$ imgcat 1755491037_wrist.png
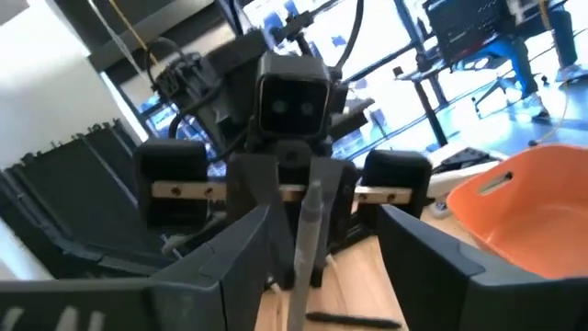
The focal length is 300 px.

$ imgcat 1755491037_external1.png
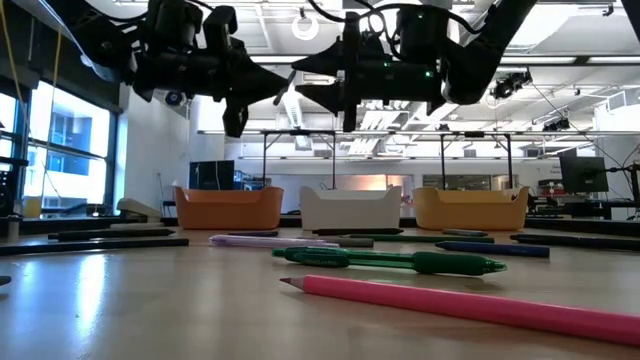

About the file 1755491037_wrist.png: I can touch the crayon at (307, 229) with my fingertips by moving 0.007m to the left, 0.012m down and 0.010m forward.
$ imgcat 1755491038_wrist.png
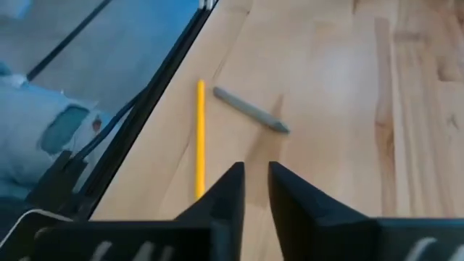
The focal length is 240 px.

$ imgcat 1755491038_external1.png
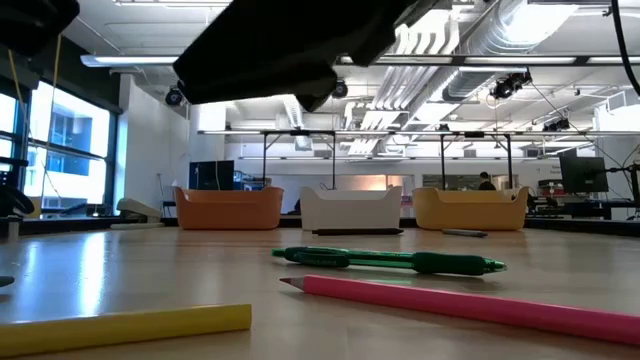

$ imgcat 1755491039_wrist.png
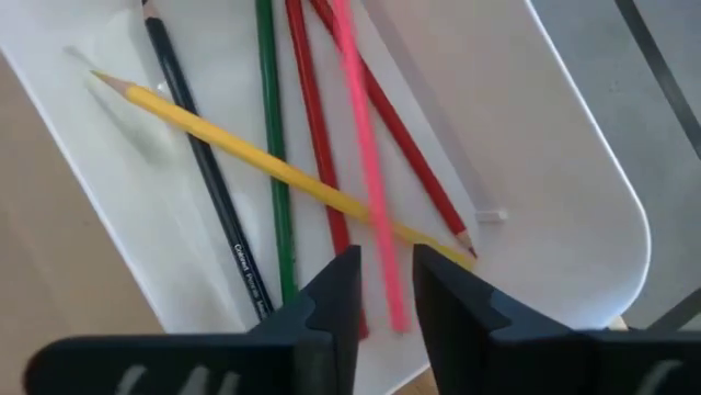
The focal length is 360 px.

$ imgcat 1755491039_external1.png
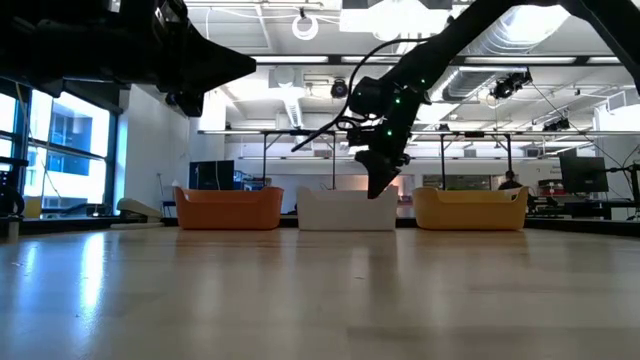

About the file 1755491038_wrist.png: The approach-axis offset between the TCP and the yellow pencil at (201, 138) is 0.098m.
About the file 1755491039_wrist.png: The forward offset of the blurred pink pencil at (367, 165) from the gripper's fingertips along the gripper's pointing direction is 0.067m.
